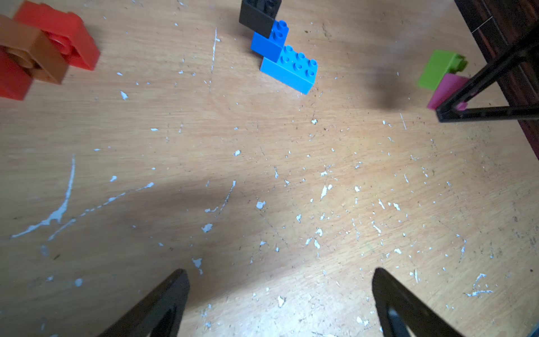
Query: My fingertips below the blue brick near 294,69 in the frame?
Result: yes
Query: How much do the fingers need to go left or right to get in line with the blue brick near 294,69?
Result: 2.2 cm to the right
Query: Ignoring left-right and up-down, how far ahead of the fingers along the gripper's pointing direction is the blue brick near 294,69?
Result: roughly 17.7 cm
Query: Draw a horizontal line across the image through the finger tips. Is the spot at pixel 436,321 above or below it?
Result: below
